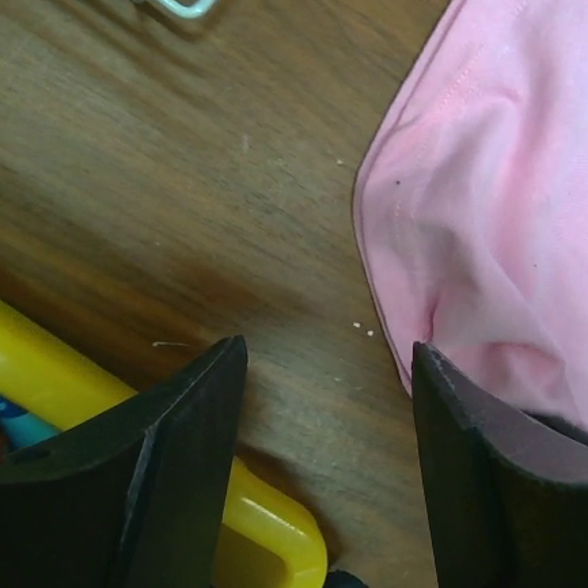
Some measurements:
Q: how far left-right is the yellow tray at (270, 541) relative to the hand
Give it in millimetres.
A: 16 to the left
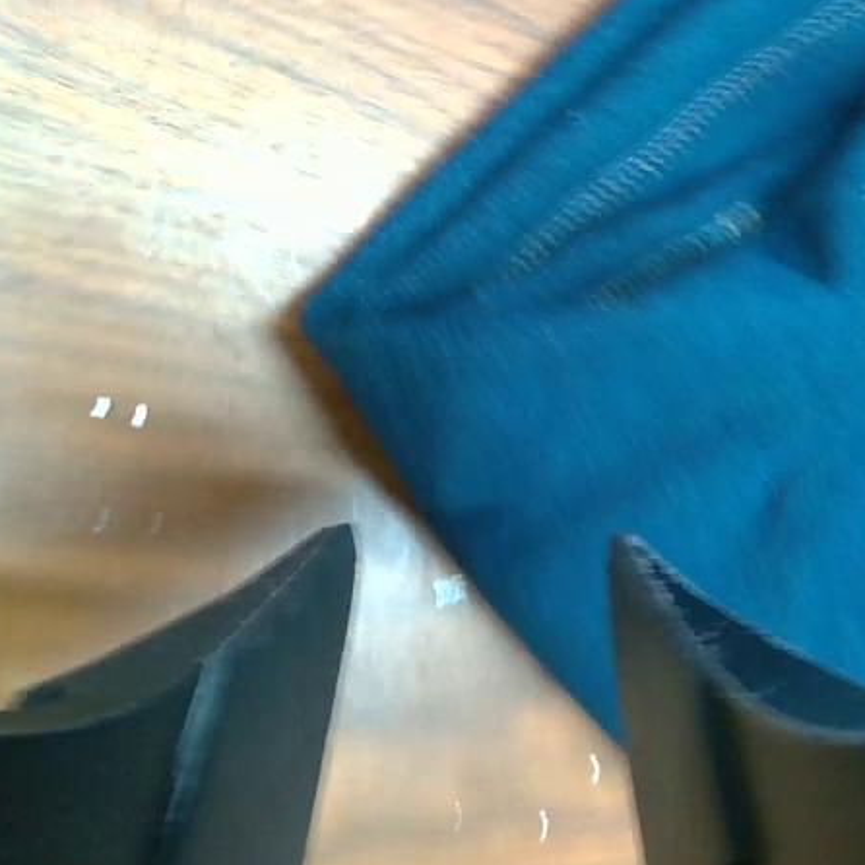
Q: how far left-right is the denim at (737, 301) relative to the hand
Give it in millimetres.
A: 65 to the right
